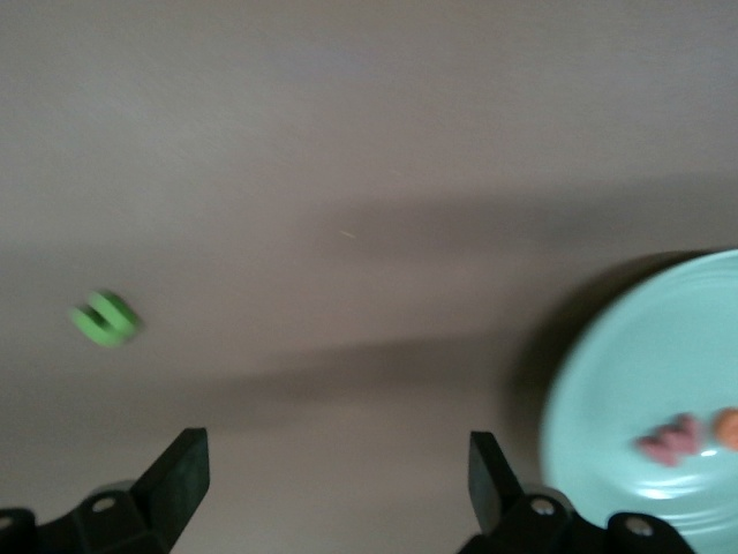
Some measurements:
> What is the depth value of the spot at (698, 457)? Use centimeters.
27 cm
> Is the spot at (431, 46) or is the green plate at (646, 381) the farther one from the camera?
the green plate at (646, 381)
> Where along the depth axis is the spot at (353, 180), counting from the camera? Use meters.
0.23 m
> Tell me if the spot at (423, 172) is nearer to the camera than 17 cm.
no
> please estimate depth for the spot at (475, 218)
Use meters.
0.23 m
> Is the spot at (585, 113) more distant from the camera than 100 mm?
yes
